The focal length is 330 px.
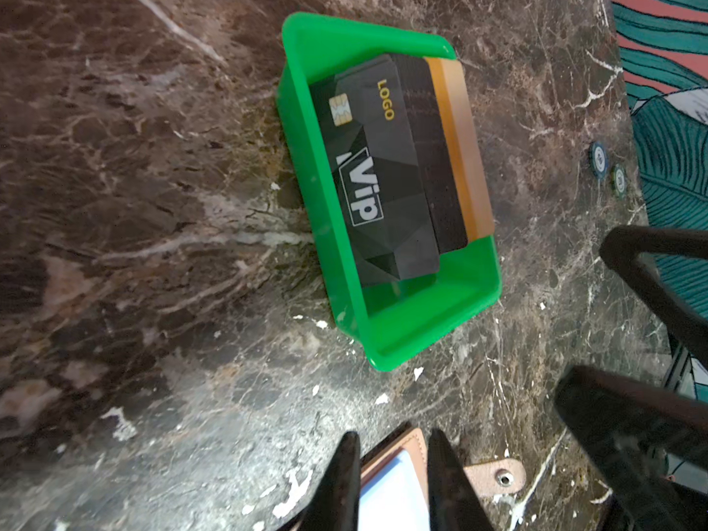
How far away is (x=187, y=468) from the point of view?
13.5 cm

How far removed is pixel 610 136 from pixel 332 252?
41.8cm

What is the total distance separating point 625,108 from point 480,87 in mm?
318

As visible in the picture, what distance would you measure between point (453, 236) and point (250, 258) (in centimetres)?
9.2

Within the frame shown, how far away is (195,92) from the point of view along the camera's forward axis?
0.462 ft

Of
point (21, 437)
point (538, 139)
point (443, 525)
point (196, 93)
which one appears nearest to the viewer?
point (443, 525)

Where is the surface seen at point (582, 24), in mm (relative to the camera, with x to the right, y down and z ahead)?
(257, -253, 337)

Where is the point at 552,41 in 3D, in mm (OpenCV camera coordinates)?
(196, -206, 300)

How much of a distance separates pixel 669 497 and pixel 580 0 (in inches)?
18.19

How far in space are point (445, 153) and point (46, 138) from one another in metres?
0.147

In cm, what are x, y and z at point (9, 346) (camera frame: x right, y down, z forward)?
(-10.3, 2.3, 11.3)

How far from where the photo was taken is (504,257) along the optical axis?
24.6 centimetres

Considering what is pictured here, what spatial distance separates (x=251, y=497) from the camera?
14.6 cm

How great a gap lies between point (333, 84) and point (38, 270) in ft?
0.395

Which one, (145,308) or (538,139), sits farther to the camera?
(538,139)

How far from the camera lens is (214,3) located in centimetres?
14.5

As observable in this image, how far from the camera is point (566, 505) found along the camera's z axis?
27.9cm

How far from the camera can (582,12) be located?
33.9 centimetres

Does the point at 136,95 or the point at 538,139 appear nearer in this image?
the point at 136,95

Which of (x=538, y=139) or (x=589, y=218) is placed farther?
(x=589, y=218)

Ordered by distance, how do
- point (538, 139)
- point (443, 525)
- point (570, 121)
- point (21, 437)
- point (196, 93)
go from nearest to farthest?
1. point (443, 525)
2. point (21, 437)
3. point (196, 93)
4. point (538, 139)
5. point (570, 121)

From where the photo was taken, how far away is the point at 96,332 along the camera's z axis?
123 millimetres

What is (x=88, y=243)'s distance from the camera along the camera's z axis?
0.404 ft
